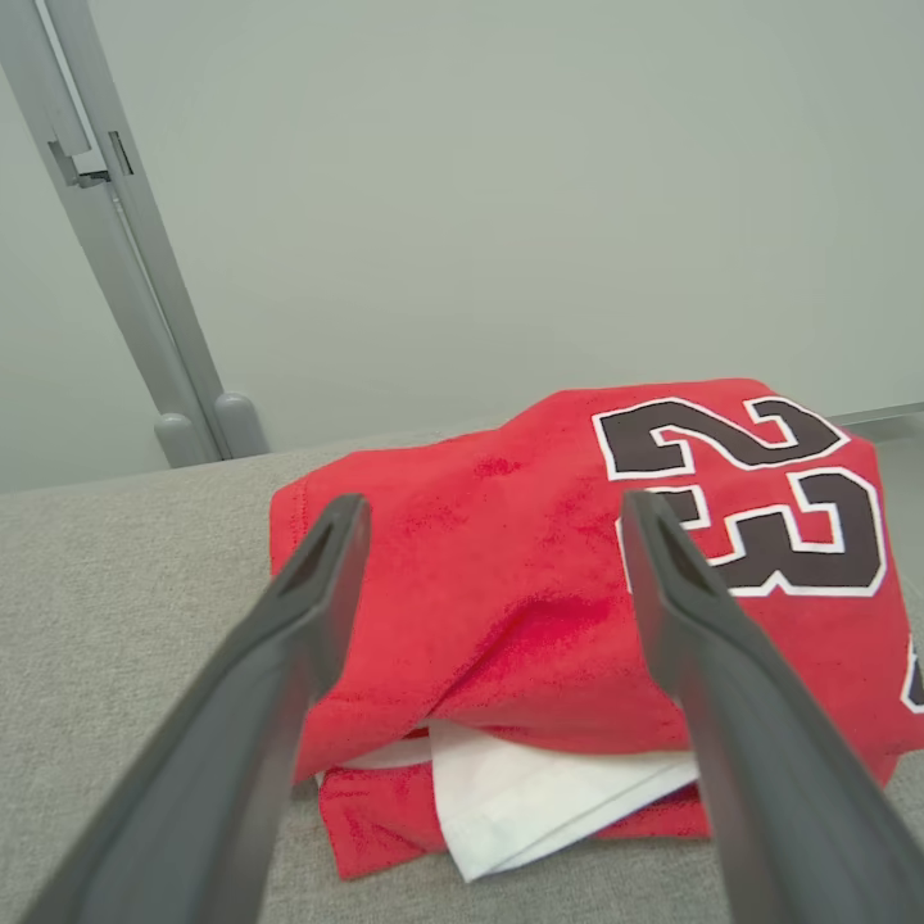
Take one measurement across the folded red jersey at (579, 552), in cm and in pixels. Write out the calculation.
Actual span ≈ 12.9 cm
Edge pixels: (552, 395), (615, 753)
Span in pixels = sqrt((615 - 552)^2 + (753 - 395)^2) = 364 px
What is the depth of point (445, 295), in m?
0.618
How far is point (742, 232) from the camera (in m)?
0.617
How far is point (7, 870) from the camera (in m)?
0.195
